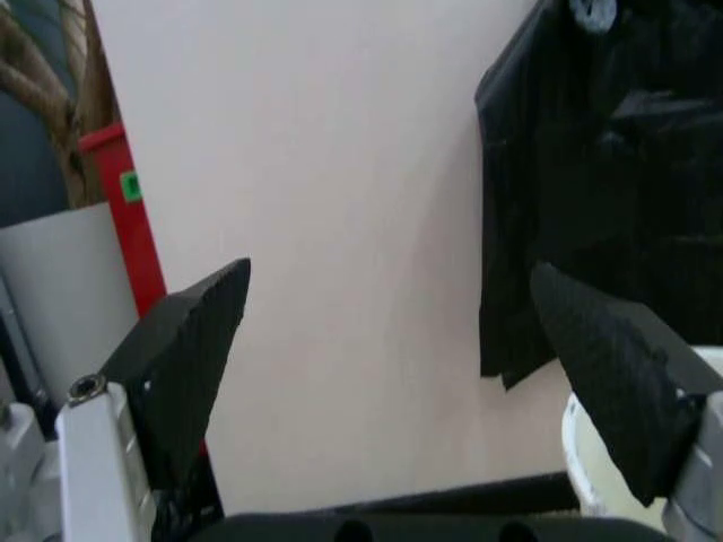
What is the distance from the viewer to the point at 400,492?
605 millimetres

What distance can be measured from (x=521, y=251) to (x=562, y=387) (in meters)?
0.203

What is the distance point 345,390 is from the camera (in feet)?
1.877

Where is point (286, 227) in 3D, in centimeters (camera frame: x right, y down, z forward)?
(-10.7, -5.0, 52.5)

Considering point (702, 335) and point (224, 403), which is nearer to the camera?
point (702, 335)

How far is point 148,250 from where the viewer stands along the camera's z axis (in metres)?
0.676

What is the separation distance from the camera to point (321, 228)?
1.712ft

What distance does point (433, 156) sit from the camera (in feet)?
1.610

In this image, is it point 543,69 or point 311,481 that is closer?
point 543,69

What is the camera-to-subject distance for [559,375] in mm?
544

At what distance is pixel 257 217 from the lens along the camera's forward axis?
0.524m

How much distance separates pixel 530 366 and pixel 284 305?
34.8cm

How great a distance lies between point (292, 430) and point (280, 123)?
357mm

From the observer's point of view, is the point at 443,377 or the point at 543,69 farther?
the point at 443,377

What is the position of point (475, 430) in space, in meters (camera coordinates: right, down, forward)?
(0.178, 0.184, 0.573)

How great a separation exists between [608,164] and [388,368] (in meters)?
0.348

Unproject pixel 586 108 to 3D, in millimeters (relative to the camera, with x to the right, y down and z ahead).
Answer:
(259, -142, 419)

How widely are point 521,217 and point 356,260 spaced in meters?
0.221

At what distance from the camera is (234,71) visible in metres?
0.486

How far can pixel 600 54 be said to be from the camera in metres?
0.405

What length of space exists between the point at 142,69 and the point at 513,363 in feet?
1.889
